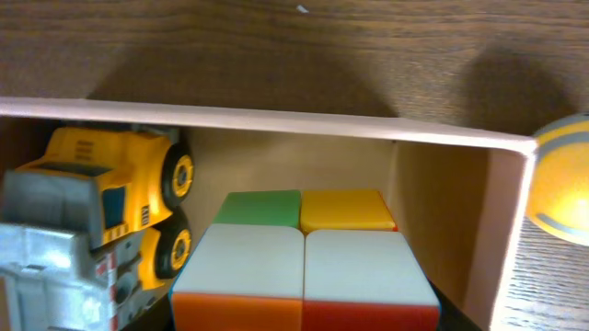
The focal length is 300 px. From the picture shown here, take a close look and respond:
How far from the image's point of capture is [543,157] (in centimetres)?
12.5

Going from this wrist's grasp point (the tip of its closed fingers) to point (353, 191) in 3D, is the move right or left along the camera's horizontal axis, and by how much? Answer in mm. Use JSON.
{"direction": "right", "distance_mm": 20}

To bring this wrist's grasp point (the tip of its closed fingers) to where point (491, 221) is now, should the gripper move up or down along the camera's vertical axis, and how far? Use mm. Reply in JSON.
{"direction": "up", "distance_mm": 21}

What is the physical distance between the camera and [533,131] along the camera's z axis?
0.16 metres

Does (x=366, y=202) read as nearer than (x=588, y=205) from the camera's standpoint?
Yes

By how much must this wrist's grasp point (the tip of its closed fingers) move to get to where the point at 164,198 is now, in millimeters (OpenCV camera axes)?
(-62, -18, 51)

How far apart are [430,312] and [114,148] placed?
0.437ft

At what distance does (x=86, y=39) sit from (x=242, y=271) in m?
0.18

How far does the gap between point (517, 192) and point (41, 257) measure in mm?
151

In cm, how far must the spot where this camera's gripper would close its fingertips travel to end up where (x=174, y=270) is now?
9.7

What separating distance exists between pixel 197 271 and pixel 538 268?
7.84 inches

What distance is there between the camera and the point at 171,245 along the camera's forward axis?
15.8 cm

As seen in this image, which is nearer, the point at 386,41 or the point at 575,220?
the point at 575,220

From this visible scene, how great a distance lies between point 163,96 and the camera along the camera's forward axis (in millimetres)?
172

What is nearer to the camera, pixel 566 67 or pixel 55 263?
pixel 55 263

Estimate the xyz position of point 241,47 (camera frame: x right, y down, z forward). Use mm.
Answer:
(-27, -64, 163)

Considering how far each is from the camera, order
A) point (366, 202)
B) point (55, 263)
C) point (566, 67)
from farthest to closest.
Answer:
point (566, 67) > point (55, 263) > point (366, 202)

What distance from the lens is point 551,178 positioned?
0.12 metres

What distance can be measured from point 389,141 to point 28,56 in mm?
216

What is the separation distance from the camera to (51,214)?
11.1 cm

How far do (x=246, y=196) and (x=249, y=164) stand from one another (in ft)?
0.27

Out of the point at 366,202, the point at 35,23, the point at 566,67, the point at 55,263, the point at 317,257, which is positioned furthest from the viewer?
the point at 35,23

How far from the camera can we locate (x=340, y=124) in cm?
6.4

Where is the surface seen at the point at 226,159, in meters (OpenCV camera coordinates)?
(-0.038, -0.003, 0.174)

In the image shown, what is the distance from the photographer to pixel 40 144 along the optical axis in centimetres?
14.6

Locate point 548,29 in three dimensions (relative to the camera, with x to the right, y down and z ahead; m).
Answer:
(0.129, -0.067, 0.148)

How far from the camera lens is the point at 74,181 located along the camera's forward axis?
112mm
